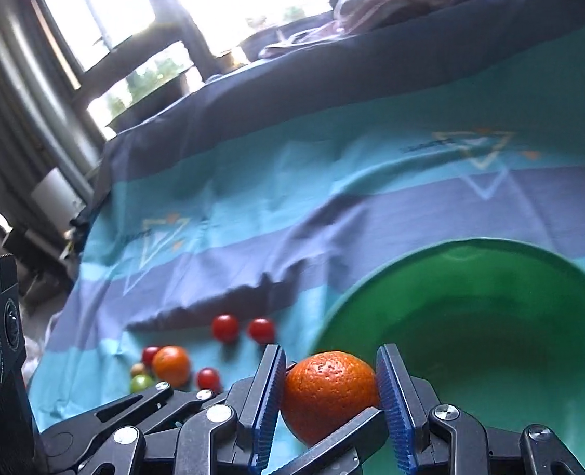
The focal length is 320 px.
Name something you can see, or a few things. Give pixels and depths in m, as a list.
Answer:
- orange (329, 395): 0.102 m

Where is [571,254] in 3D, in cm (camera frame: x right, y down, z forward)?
(27.1, 0.9, 22.6)

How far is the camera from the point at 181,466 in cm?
5.6

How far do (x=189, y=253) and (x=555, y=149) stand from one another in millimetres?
594

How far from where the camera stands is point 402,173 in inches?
16.43

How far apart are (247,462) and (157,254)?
56.2cm

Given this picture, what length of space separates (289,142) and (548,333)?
0.502 metres

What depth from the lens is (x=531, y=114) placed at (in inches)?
15.24

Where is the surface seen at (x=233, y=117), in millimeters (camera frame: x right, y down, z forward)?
(-123, -241, 606)

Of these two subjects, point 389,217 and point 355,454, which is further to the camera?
point 389,217

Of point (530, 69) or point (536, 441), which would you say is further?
point (530, 69)

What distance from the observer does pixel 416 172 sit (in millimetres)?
412

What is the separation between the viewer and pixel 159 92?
4.091ft

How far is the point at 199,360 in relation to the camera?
1.104ft

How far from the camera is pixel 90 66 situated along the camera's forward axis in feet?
3.678

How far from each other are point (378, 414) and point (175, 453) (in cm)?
6.6

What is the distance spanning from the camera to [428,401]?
7.8 cm

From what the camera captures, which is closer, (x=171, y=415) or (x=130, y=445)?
(x=130, y=445)
